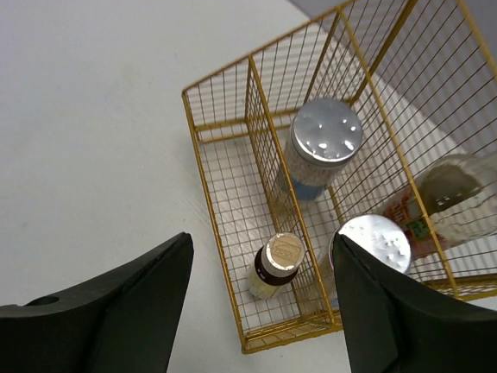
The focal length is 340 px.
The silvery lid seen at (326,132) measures 6 cm across.
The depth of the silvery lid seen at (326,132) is 27 cm.
